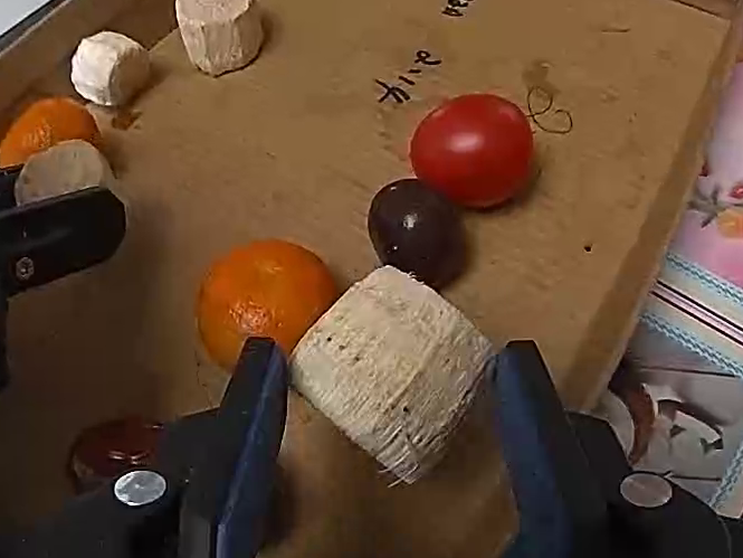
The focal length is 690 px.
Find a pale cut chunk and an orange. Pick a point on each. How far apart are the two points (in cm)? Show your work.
Pale cut chunk: pixel (217, 13), depth ≈ 22.7 cm
Orange: pixel (267, 286), depth ≈ 14.7 cm
Difference in the image plane ≈ 8.6 cm
Depth difference = 22.7 − 14.7 = 8.0 cm
Total distance = √(difference in the image plane² + depth difference²) = √(8.6² + 8.0²) = 11.7 cm
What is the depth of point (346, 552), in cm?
13.1
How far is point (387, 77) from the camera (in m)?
0.225
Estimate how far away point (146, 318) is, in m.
0.174
